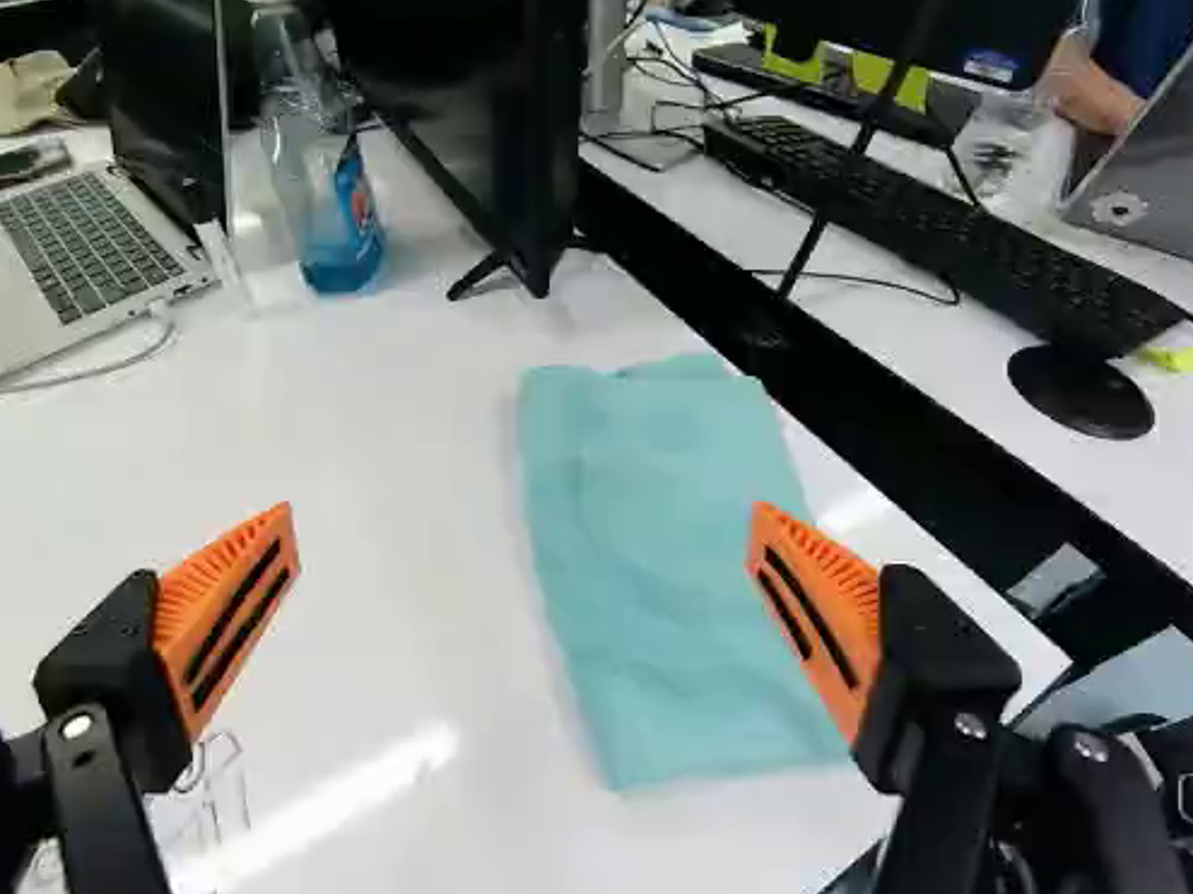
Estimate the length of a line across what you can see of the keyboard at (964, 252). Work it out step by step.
Actual size ≈ 42.7 cm
Endpoints: (706, 131), (1149, 339)
Apparent size = sqrt((1149 - 706)^2 + (339 - 131)^2) = 489 px
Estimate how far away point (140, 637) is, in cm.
11.2
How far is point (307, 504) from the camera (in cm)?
36.0
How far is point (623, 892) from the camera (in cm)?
23.0
